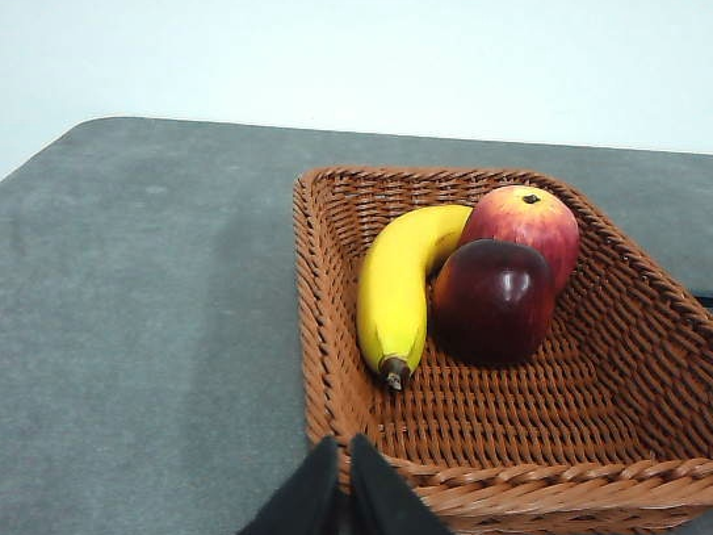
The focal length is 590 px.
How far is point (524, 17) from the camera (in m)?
0.643
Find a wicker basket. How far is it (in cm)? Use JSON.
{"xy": [621, 433], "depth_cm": 28.8}
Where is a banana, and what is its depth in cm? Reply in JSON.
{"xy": [415, 243], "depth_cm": 35.4}
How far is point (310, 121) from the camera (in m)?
0.712
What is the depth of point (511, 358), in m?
0.310
